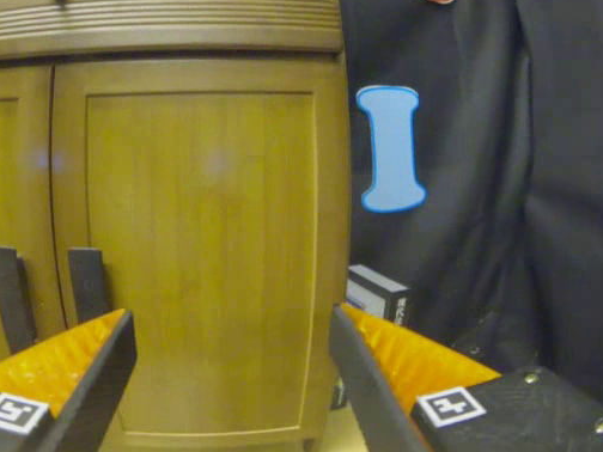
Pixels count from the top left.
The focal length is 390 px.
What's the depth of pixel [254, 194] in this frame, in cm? 28.5
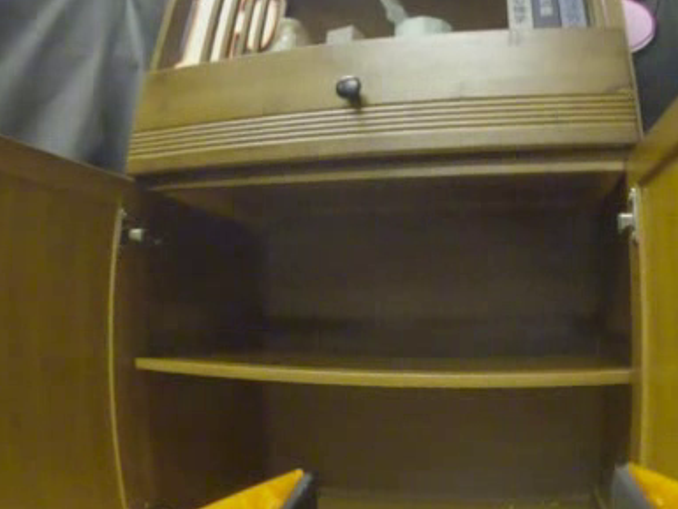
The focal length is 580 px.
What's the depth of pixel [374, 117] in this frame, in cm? 44.0
